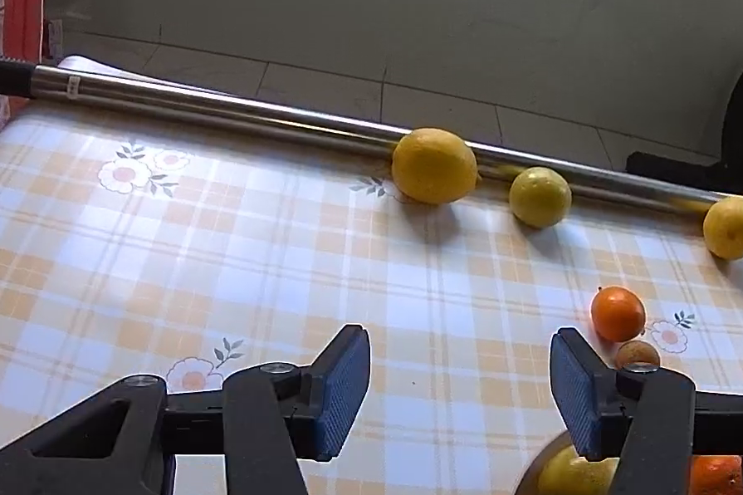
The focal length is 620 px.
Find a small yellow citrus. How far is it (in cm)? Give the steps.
Pixel: (433, 166)
Opposite edges: (392, 166), (476, 166)
Size in pixels = 476 - 392 = 84 px
Physical size ≈ 6.1 cm
Depth = focal length * physical size / size in pixels = 620 * 6.1 / 84 = 45.0 cm
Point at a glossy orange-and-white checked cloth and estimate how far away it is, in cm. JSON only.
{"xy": [101, 248], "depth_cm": 34.4}
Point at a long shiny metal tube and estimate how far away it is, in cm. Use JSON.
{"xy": [175, 102], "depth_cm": 45.0}
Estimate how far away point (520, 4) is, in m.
1.46
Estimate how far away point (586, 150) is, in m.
1.59
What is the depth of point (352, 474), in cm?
28.8
